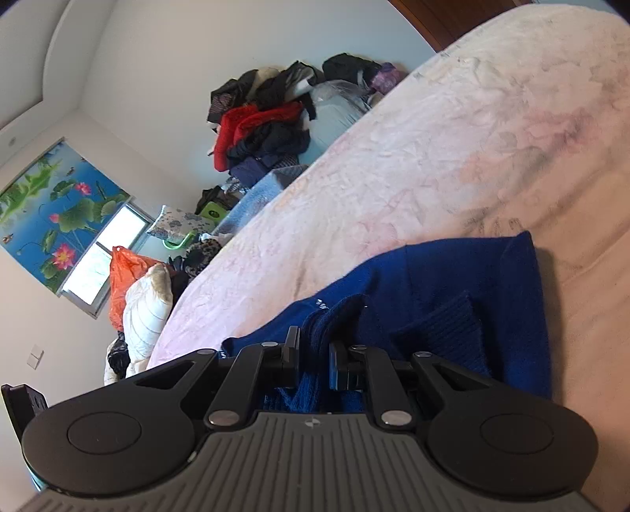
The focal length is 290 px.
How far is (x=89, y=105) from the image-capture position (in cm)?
219.9

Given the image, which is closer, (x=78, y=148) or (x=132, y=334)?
(x=132, y=334)

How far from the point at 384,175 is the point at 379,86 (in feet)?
5.48

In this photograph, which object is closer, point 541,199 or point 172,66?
point 541,199

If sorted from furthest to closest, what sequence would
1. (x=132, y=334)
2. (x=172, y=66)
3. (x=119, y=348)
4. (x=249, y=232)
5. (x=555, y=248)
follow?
(x=172, y=66)
(x=119, y=348)
(x=132, y=334)
(x=249, y=232)
(x=555, y=248)

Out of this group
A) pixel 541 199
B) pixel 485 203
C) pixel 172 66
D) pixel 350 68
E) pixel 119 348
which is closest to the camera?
pixel 541 199

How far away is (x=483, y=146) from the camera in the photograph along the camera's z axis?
0.21 meters

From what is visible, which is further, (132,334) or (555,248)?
(132,334)

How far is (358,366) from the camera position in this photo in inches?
3.58

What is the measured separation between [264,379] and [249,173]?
1.73m

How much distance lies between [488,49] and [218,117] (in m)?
1.87

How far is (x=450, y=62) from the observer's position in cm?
34.1

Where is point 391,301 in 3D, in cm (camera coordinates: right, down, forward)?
(5.6, 2.6, 19.7)

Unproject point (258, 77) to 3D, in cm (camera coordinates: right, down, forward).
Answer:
(-36.9, -132.2, 175.6)

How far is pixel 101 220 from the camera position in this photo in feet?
7.12

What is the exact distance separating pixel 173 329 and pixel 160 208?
7.834 feet

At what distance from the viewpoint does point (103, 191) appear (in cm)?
226.0

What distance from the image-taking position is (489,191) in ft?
0.59

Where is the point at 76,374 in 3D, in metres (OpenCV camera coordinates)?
(-1.766, 0.838, 1.561)

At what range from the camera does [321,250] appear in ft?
1.11

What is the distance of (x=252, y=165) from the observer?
1675mm

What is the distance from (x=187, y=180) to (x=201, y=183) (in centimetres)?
17.4

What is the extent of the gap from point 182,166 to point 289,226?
274.6cm
